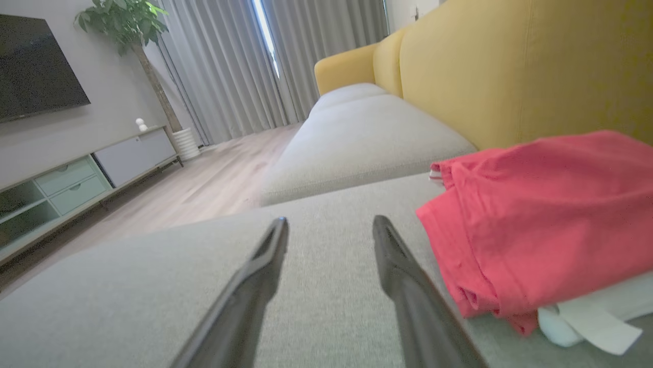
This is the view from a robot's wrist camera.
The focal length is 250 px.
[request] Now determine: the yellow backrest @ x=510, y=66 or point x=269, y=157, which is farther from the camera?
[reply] point x=269, y=157
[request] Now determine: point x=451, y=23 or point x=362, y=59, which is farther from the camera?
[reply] point x=362, y=59
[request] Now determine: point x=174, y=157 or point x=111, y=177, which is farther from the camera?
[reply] point x=174, y=157
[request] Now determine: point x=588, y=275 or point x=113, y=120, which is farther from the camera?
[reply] point x=113, y=120
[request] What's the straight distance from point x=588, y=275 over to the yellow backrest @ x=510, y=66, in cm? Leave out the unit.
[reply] 47
